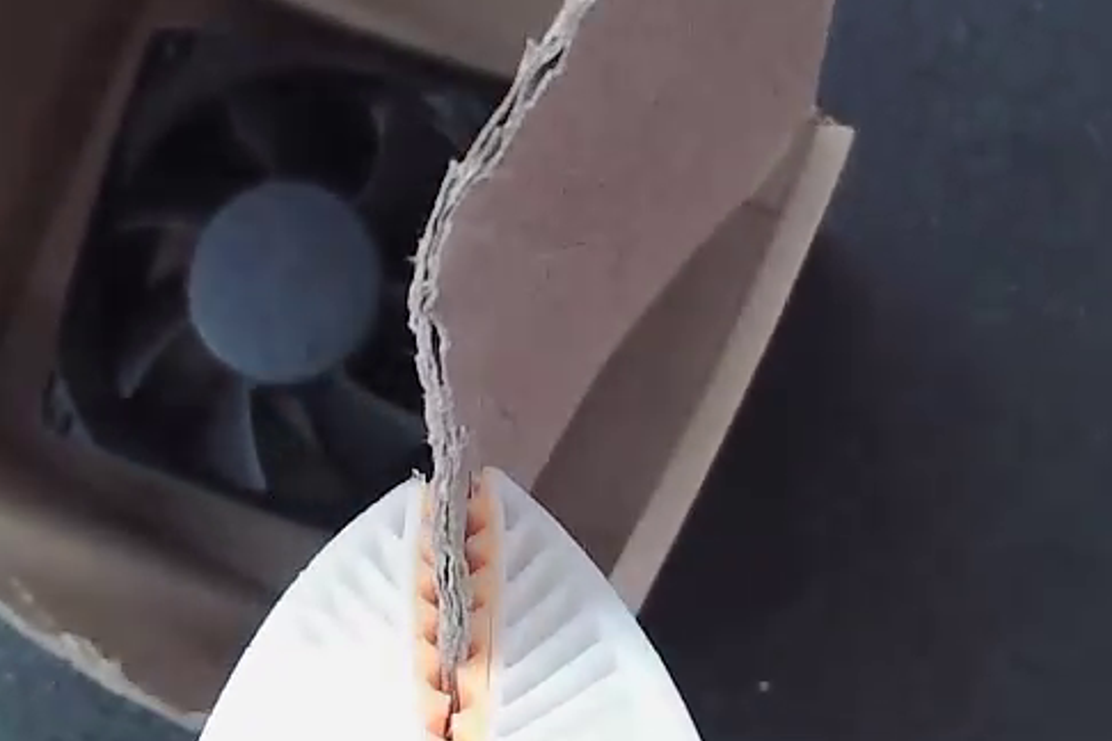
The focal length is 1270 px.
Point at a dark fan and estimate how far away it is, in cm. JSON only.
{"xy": [234, 341], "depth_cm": 24.8}
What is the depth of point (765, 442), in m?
0.259
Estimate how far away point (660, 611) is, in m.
0.260
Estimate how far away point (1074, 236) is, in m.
0.244
